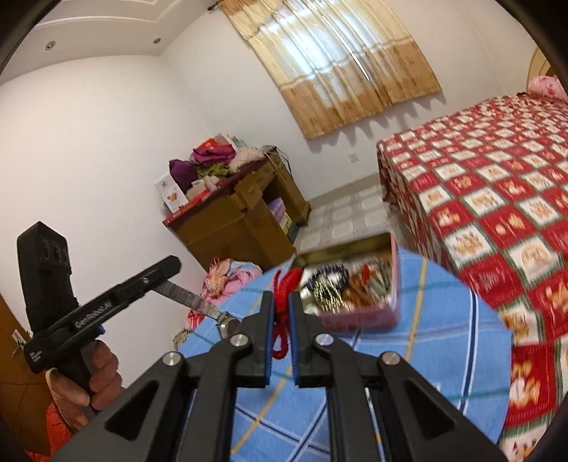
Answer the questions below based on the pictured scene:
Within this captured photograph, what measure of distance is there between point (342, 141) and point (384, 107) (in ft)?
1.80

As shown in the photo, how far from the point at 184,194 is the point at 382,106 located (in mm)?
1803

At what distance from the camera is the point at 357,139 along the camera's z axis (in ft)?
5.93

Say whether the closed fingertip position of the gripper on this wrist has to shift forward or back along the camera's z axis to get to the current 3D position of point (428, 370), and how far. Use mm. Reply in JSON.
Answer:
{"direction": "forward", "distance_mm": 26}

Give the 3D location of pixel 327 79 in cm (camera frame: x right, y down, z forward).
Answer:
(44.5, -144.0, 149.6)

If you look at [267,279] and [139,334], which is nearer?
[267,279]

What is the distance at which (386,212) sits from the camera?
1507 mm

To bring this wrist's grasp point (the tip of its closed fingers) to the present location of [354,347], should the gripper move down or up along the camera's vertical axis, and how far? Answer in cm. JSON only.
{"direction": "down", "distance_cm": 9.9}

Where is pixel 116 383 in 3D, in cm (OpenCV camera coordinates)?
(-14.1, 12.4, 12.1)

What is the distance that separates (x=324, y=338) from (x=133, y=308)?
50.90 inches

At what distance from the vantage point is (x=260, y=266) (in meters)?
1.41

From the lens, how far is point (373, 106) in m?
1.52

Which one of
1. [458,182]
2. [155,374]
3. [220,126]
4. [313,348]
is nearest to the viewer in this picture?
[155,374]

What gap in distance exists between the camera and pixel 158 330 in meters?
1.09

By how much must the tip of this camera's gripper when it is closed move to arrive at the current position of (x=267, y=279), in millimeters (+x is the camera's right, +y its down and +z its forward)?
(-24, 47, 367)

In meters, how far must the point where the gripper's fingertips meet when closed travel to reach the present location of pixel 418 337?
0.19

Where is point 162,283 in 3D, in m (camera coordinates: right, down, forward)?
(-0.098, 0.035, 0.166)

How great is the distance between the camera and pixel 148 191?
130.5cm

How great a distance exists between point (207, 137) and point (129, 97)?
98.6 centimetres

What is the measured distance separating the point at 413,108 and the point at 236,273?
2101mm

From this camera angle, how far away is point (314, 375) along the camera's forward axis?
65mm

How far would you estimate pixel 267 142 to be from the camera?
2039mm

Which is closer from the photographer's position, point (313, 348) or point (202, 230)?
point (313, 348)

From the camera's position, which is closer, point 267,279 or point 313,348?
point 313,348

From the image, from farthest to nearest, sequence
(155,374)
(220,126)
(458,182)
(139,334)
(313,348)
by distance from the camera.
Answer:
(220,126) > (139,334) > (458,182) > (313,348) > (155,374)

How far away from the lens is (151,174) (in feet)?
4.44

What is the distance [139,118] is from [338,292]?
193.1 centimetres
